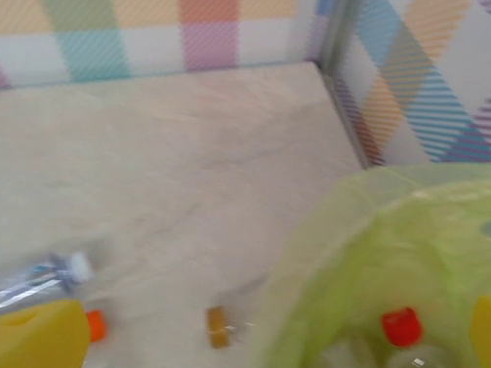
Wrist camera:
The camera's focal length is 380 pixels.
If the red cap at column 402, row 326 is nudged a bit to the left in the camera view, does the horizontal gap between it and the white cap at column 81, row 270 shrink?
yes

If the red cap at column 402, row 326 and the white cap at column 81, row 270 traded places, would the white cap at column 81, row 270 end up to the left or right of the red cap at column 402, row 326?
right

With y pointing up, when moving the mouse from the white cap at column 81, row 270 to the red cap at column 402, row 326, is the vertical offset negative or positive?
negative

